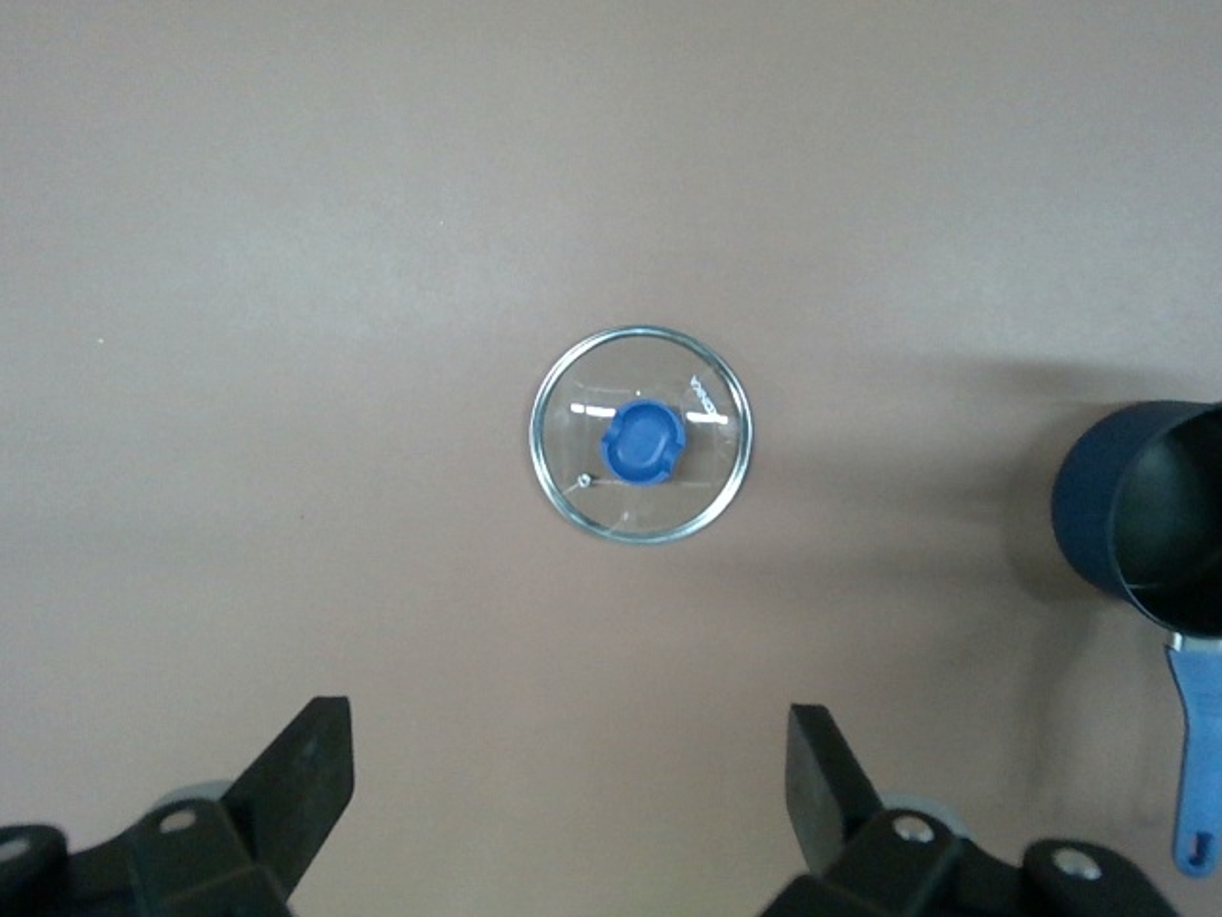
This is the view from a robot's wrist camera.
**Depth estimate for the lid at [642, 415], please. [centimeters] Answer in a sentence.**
In this image, the depth of the lid at [642, 415] is roughly 52.9 cm.

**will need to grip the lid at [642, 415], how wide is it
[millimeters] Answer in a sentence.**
Side to side, the width of the lid at [642, 415] is about 173 mm.

